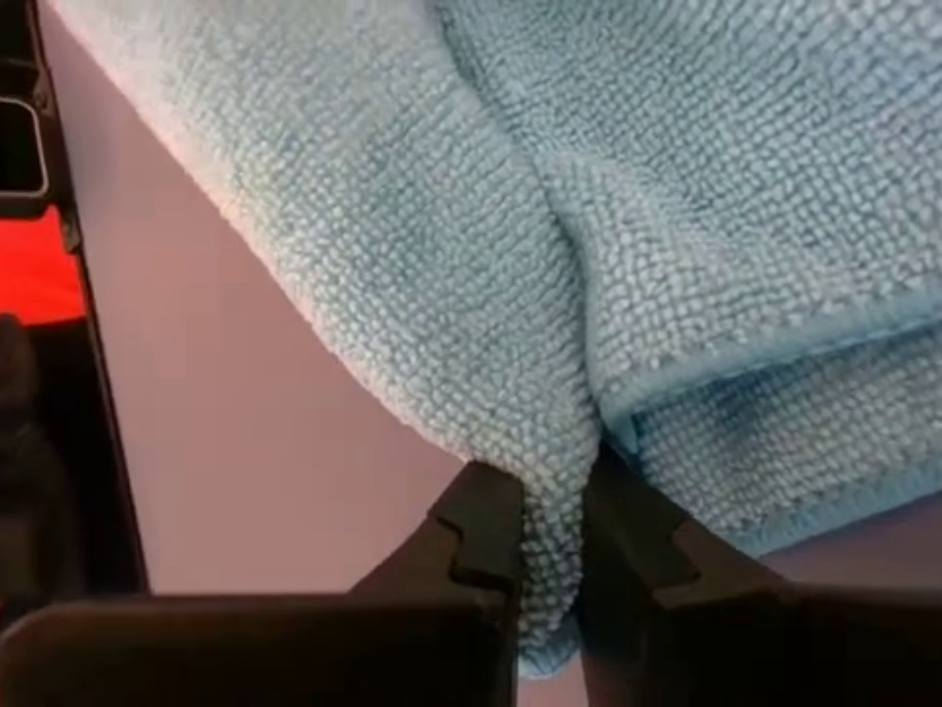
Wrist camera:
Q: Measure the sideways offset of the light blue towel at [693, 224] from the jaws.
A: Right: 2.0 centimetres.
